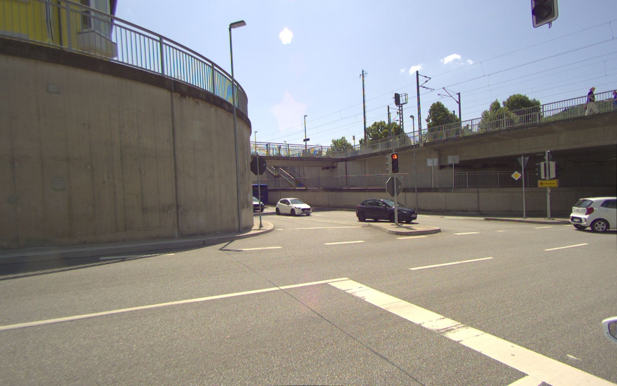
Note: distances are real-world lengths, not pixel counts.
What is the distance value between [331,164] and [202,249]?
32055mm

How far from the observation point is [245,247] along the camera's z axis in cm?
846

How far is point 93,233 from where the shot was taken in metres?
8.28

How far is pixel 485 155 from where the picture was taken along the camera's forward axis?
92.8ft

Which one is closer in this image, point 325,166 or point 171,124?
point 171,124

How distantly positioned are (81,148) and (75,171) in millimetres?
580

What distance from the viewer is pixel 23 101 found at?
24.1 feet

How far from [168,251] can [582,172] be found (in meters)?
40.4

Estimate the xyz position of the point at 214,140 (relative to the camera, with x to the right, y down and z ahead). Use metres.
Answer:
(-3.70, -2.03, 12.14)

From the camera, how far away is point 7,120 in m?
7.16

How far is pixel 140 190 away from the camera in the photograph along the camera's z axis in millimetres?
9225

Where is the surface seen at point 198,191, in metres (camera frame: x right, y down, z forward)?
(-3.96, -0.14, 11.16)

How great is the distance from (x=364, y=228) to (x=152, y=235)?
27.9ft

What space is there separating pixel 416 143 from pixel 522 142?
323 inches

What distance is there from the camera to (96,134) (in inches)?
331

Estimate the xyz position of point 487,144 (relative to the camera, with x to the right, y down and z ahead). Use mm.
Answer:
(15103, -4187, 27036)

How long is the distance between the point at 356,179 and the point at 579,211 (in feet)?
79.4

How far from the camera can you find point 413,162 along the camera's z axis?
32.1 m

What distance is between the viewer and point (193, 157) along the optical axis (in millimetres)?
10938

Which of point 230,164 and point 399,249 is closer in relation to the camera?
point 399,249

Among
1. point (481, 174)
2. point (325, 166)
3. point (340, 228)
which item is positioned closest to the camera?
point (340, 228)

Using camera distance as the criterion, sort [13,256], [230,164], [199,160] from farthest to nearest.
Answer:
[230,164], [199,160], [13,256]

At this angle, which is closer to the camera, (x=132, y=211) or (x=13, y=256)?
(x=13, y=256)
